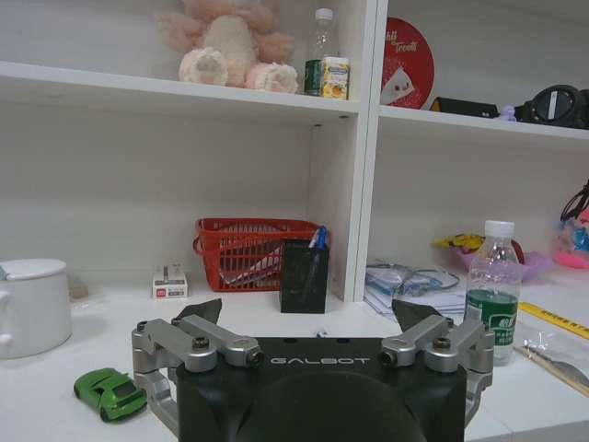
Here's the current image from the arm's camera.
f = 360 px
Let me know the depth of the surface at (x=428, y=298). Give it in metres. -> Approximately 0.643 m.
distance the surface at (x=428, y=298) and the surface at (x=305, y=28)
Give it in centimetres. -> Approximately 61.3 cm.
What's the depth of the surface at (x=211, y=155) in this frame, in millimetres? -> Approximately 769 mm.
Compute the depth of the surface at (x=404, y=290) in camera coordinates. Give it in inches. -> Approximately 25.3 in.
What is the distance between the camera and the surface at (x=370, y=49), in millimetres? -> Approximately 583 mm.
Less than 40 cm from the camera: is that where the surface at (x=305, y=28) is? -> No.
